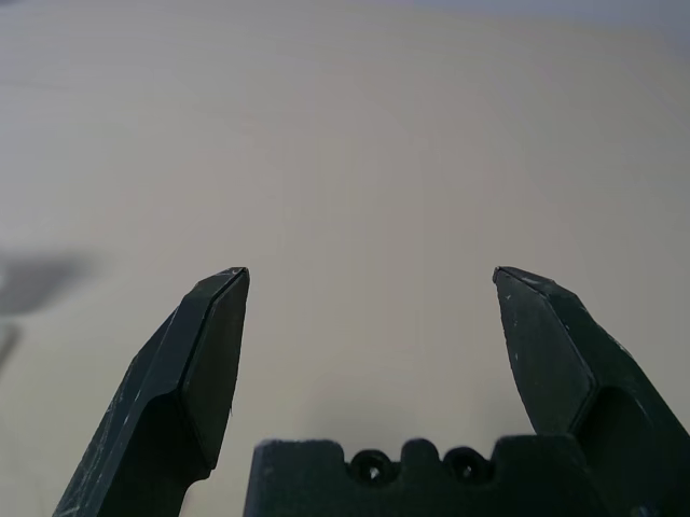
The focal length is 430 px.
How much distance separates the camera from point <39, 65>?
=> 0.545 m or so.
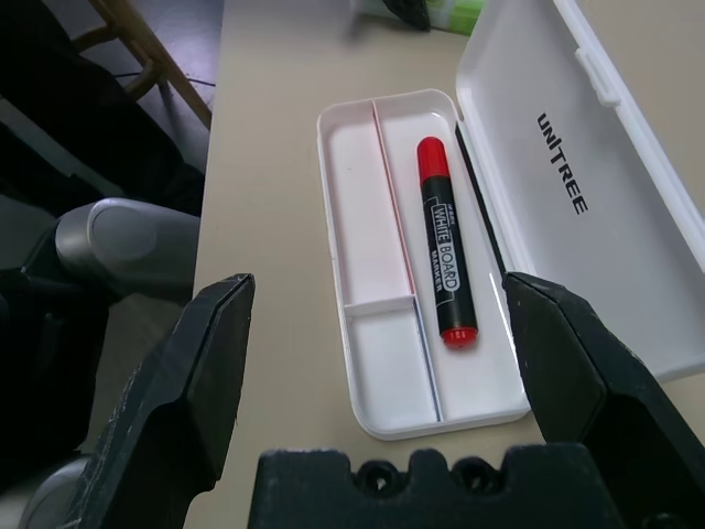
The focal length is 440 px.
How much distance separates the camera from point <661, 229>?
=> 0.137 m or so.
